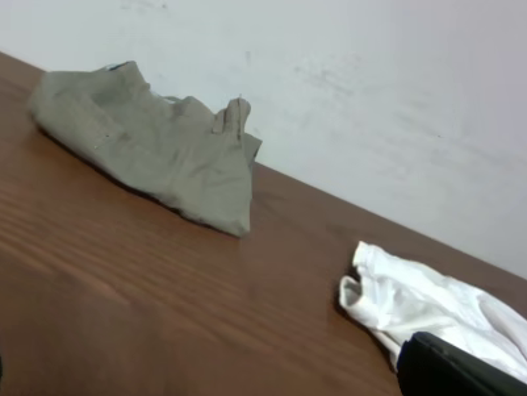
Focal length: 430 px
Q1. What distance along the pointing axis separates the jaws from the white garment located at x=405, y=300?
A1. 25.9 cm

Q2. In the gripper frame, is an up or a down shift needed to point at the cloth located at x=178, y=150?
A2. Down

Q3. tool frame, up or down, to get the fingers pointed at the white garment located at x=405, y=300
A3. Down

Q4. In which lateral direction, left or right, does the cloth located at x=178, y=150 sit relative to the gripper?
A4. Left

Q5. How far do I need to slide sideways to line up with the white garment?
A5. Right 19.7 cm

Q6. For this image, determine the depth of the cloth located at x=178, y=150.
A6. 46.2 cm

